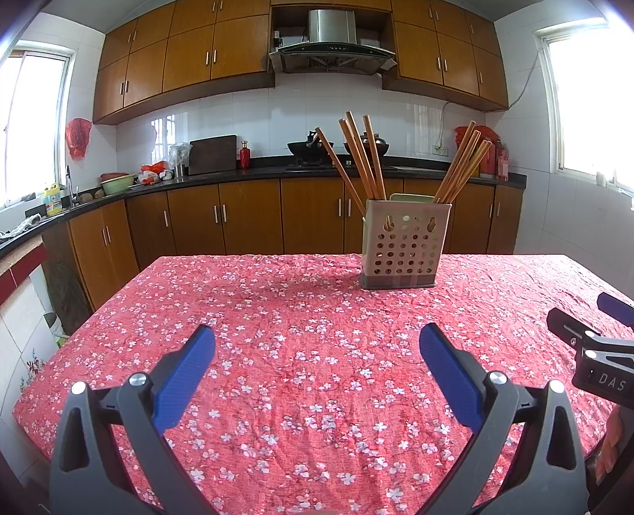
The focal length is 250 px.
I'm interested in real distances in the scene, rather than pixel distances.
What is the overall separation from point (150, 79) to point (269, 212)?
147.4cm

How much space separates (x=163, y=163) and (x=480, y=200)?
254.6cm

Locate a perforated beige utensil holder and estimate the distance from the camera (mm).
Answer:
(404, 246), 359 mm

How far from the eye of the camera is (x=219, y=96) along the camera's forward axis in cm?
161.7

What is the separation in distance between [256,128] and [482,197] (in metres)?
1.803

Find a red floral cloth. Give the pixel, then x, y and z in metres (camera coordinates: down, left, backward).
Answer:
(299, 358), at (0.108, 0.019, -0.248)

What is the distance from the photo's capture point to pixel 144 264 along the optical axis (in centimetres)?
151.7

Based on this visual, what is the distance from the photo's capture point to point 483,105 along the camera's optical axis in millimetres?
1519

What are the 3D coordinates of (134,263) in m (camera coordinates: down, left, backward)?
(0.041, 1.346, -1.461)

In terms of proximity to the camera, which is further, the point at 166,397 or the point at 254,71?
the point at 254,71

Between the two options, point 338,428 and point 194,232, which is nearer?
point 338,428

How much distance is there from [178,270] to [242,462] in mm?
407

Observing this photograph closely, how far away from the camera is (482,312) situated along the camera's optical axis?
0.305 meters

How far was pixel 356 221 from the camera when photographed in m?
1.501

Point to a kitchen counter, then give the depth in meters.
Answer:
(259,173), 1.406 meters

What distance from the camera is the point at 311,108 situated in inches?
67.43

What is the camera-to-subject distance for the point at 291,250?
154.7 cm

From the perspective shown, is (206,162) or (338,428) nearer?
(338,428)

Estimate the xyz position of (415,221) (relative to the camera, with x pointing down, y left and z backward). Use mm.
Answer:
(-53, -143, -339)

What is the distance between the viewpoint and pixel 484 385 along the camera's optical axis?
0.201 ft
